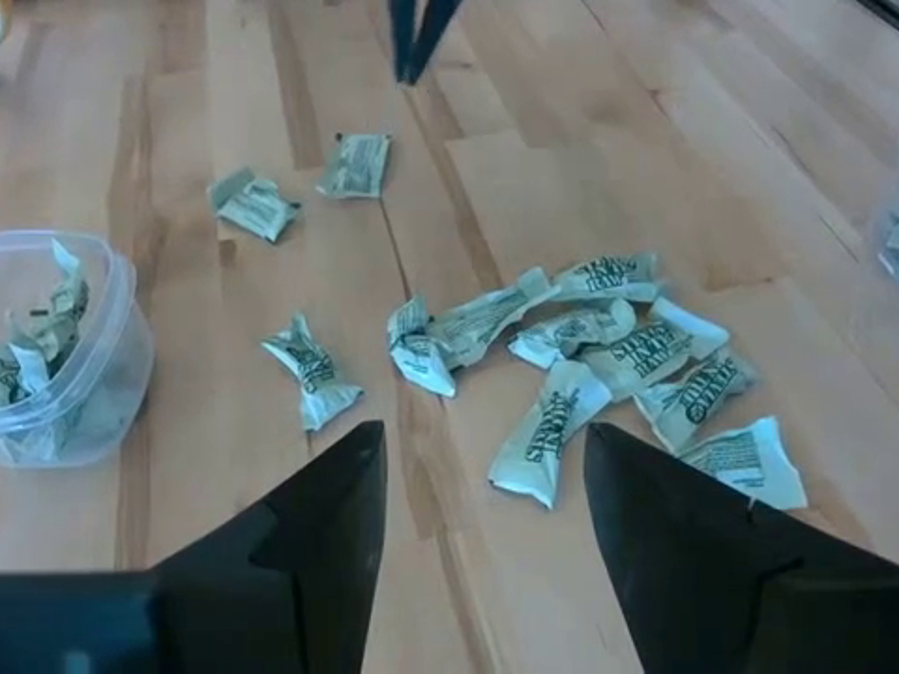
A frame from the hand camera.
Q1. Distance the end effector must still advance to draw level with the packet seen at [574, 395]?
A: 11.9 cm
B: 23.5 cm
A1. A

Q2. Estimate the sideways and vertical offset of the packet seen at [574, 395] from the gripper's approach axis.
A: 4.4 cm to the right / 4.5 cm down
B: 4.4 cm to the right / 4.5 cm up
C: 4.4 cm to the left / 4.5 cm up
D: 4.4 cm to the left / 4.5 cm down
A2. A

